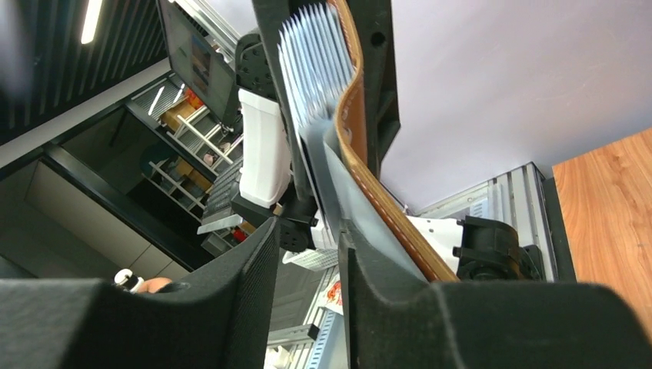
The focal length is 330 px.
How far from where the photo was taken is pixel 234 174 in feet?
2.335

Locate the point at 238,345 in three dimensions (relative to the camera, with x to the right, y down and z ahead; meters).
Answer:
(-0.019, 0.038, 0.076)

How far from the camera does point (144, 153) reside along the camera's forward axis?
4320mm

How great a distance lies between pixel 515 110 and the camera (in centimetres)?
58.9

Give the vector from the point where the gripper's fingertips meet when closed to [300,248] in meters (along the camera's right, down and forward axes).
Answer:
(-0.027, 0.075, 0.326)

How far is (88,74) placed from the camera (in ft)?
11.642

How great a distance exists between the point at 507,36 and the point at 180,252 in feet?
13.708

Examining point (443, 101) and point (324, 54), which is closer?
point (324, 54)

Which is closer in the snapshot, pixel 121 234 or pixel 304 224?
pixel 304 224

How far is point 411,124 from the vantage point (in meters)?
0.677

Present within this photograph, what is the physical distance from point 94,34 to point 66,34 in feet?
1.056

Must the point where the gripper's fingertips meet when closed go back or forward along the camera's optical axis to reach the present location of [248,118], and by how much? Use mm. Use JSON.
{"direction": "forward", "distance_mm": 216}

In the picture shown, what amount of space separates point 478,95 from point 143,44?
449.5cm

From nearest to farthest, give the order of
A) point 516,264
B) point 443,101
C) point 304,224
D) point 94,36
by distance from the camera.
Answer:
point 516,264, point 304,224, point 443,101, point 94,36

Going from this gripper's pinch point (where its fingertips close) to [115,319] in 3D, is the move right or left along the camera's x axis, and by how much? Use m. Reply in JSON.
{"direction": "left", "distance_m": 0.016}

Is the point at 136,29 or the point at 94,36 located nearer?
the point at 94,36

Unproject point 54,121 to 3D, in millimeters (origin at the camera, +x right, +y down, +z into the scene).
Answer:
(-2862, -648, 3496)

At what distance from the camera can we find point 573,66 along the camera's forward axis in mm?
517

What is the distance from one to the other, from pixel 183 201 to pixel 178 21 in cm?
424.3

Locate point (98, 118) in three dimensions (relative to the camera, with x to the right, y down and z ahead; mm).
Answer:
(-2684, -763, 3925)

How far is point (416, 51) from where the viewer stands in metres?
0.585

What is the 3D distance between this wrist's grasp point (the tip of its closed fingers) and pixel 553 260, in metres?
0.483

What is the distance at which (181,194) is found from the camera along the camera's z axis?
4453 mm

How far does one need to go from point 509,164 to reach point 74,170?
4311 millimetres

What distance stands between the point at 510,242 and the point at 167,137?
14.936 feet

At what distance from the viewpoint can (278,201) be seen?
45.6cm

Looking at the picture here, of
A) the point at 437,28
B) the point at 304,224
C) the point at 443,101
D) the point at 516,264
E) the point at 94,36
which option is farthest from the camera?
the point at 94,36
